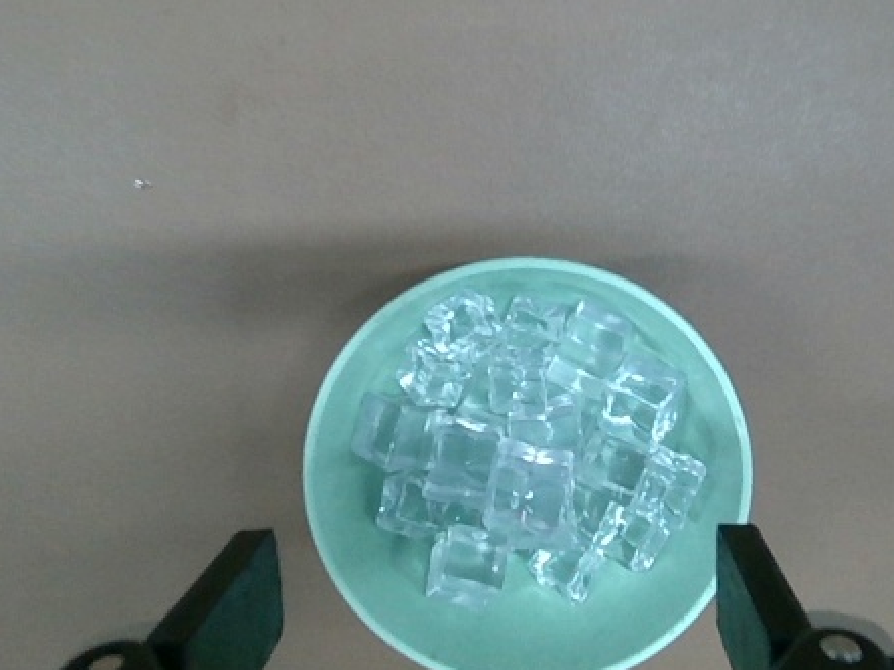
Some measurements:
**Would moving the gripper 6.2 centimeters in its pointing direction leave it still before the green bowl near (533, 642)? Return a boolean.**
True

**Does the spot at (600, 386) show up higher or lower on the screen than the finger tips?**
Higher

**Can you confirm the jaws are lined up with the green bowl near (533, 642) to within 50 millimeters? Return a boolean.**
False

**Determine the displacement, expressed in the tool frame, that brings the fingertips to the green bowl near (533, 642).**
Right 0.6 centimeters / down 7.7 centimeters / forward 8.5 centimeters

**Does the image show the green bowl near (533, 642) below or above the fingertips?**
Below

